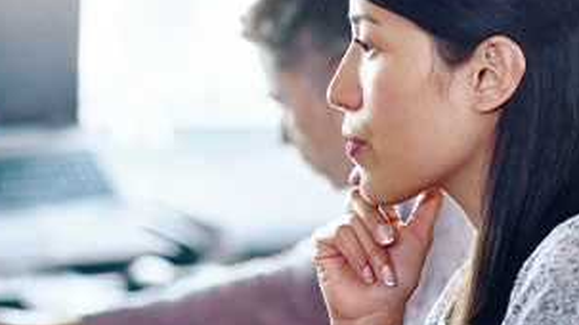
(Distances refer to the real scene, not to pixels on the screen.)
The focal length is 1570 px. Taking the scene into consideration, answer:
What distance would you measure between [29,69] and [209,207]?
0.77 meters

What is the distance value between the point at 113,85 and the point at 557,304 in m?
3.06

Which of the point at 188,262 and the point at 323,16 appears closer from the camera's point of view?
the point at 323,16

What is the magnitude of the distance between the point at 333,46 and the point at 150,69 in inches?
82.2

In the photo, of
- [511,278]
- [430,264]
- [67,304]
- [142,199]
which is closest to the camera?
[511,278]

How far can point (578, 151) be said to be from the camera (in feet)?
4.29

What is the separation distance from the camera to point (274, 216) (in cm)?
365

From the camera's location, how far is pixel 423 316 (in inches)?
74.1

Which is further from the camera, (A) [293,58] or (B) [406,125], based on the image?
(A) [293,58]

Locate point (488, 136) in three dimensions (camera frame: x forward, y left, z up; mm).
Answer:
(1331, -168, 22)

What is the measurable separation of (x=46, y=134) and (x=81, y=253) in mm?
447

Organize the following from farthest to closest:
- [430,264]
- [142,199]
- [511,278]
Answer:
[142,199] → [430,264] → [511,278]

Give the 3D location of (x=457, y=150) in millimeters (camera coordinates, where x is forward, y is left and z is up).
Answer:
(1339, -143, 10)

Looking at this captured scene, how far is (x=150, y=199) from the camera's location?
3988mm

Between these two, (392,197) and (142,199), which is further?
(142,199)

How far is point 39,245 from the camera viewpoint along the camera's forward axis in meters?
3.05

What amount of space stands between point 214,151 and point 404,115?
2924 mm

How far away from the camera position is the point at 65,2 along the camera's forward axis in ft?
10.6

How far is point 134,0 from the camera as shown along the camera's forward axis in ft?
13.3

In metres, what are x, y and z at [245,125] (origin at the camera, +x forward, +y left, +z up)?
(4.26, 0.12, 0.10)

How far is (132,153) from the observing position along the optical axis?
4157 mm

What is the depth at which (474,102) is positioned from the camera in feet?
4.28

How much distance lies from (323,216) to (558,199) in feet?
7.62
